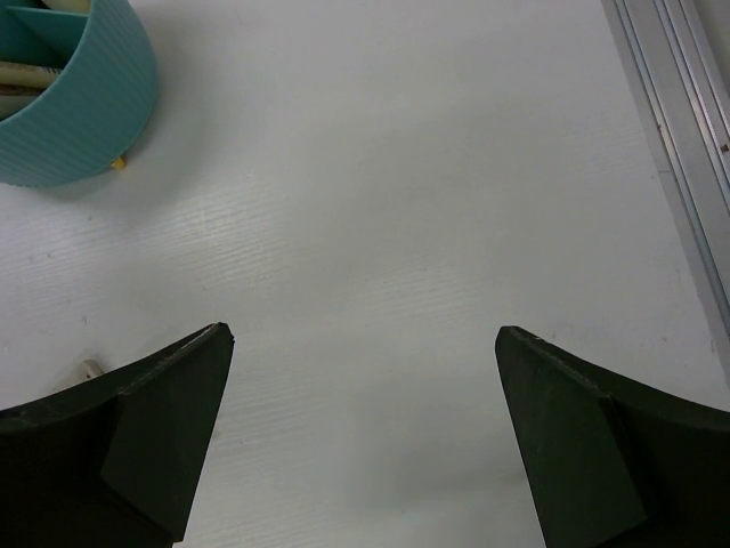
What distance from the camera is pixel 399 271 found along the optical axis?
29.5cm

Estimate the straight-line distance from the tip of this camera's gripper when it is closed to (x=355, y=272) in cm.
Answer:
14.7

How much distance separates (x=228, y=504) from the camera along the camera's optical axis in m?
0.275

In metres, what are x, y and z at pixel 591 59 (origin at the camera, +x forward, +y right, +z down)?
(0.314, 0.163, -0.150)

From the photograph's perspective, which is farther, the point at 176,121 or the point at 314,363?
the point at 176,121

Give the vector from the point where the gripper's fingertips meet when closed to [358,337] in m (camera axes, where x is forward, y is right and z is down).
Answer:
(0.140, -0.002, 0.021)

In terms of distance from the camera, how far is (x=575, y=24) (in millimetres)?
318

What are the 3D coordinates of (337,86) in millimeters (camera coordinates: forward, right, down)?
(312, -17, -129)

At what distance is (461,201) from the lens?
0.301 metres

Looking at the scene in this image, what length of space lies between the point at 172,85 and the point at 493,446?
12.77 inches

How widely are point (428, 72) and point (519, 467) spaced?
0.882ft

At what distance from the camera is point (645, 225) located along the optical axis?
0.977 ft

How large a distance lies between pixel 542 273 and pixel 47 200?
33.6 cm

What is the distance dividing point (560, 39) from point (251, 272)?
0.890ft

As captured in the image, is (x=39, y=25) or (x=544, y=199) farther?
(x=544, y=199)

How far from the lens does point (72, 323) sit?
29.1 centimetres

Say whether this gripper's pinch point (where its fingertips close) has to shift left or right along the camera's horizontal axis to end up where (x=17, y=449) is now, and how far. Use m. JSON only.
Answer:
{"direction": "left", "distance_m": 0.047}

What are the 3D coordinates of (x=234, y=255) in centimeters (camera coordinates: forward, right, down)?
(29.6, -8.4, -1.1)

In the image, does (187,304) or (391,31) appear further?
(391,31)

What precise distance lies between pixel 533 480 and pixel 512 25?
312 mm

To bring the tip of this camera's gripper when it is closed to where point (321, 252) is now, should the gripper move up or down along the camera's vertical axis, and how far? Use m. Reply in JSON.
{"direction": "up", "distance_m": 0.033}

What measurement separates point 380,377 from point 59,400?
21.7cm

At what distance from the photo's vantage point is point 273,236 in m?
0.298

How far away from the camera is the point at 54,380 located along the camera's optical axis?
0.286m

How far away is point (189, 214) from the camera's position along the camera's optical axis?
11.82 inches
